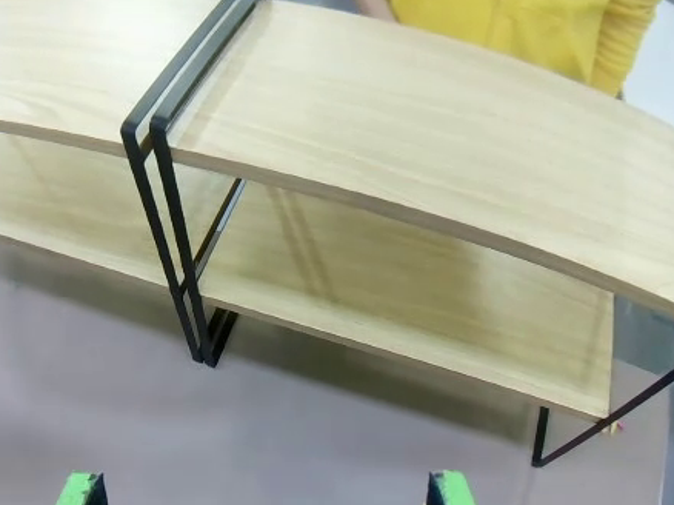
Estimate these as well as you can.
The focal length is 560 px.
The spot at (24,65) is 34.0 centimetres above the table.
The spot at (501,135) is 33.8 centimetres above the table.
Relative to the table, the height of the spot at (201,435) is 0.0 centimetres.
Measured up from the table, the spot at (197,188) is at 15.5 centimetres.
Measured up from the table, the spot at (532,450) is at 0.0 centimetres.
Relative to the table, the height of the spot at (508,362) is 15.9 centimetres.
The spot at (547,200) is 33.8 centimetres above the table.
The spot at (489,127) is 33.8 centimetres above the table.
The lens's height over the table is 58.7 centimetres.
